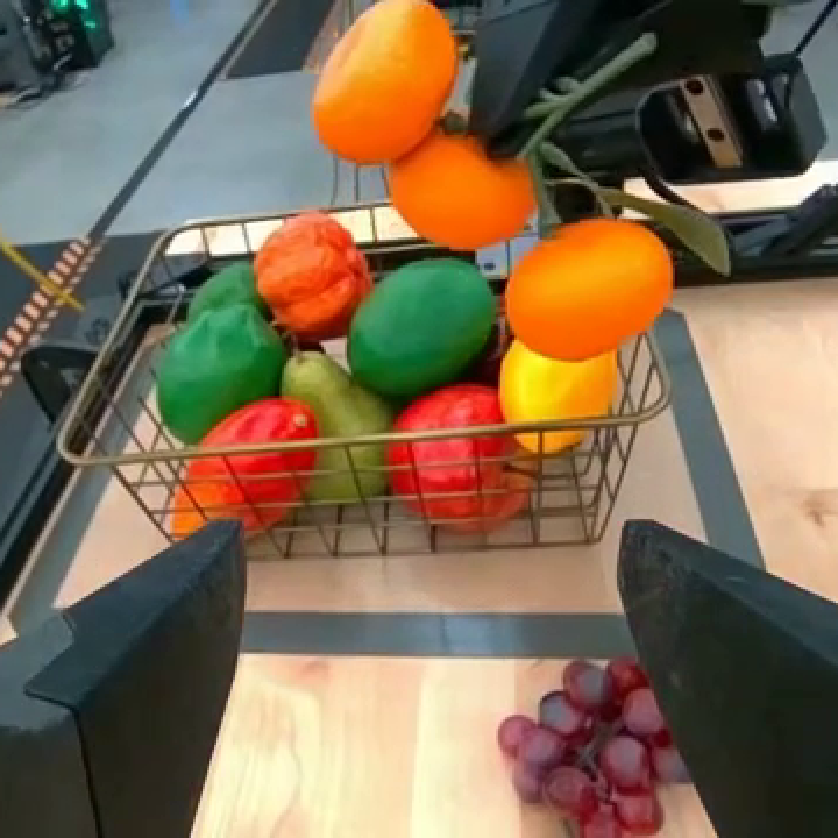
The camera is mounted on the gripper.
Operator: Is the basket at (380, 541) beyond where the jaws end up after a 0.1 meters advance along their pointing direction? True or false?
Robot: True
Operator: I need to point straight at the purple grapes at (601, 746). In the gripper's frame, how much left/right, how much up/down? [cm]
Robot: Go 8.6 centimeters right and 16.9 centimeters down.
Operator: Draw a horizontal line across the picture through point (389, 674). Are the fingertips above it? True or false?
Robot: True.
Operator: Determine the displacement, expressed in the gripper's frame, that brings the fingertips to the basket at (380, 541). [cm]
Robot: It's 0.1 centimeters left, 15.2 centimeters down and 28.5 centimeters forward in the gripper's frame.
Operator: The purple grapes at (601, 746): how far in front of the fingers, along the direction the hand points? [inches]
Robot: Around 5.7 inches to go.
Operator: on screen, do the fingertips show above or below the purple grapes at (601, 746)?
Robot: The fingertips appear above the purple grapes at (601, 746) in the shot.
